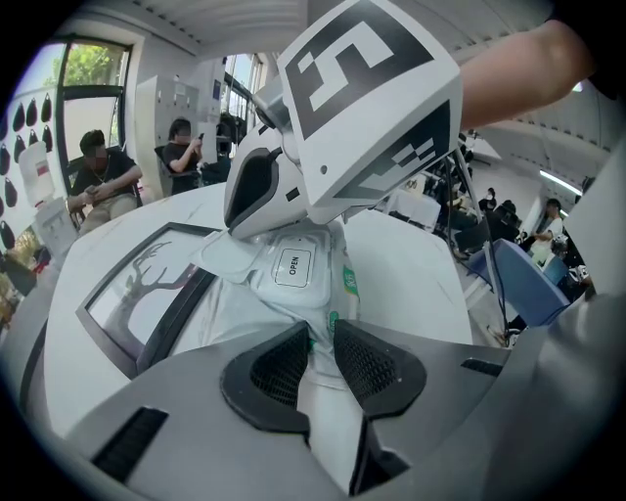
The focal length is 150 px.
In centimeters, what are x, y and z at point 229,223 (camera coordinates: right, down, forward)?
(-9.1, -2.6, 13.8)

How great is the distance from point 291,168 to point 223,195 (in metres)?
0.354

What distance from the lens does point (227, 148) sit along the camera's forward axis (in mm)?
2917

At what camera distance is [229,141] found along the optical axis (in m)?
2.837

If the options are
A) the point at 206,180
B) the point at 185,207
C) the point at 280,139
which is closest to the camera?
the point at 280,139

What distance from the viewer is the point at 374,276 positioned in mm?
191

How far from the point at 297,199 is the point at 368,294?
132 millimetres

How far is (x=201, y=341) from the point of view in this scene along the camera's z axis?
0.089 m

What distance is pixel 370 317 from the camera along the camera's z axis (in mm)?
140

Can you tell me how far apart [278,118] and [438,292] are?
28.1cm

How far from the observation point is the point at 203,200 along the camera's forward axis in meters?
0.308

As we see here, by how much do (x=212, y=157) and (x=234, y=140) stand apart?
1.410 metres

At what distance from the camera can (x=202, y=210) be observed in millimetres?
262

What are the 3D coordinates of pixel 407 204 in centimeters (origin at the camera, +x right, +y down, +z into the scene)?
(119.4, -58.5, 173.7)

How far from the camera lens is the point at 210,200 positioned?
12.29 inches

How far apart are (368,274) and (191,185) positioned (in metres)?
1.944

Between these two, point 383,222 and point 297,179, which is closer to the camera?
point 297,179

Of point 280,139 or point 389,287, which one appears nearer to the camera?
point 280,139

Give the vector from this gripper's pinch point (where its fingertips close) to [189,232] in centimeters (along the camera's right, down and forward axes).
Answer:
(-20.5, -7.9, 7.5)

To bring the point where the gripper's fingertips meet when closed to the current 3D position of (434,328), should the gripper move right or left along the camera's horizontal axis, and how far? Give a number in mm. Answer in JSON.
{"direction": "right", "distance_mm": 128}

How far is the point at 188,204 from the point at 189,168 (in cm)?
161.3

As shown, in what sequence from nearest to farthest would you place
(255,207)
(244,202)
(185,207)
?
1. (255,207)
2. (244,202)
3. (185,207)

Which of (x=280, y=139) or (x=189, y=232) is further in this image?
(x=189, y=232)

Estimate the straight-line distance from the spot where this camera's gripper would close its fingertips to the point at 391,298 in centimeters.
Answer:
9.8

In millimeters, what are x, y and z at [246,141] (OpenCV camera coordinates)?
(-64, -98, 109)

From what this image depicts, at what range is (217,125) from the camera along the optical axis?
2.554 m
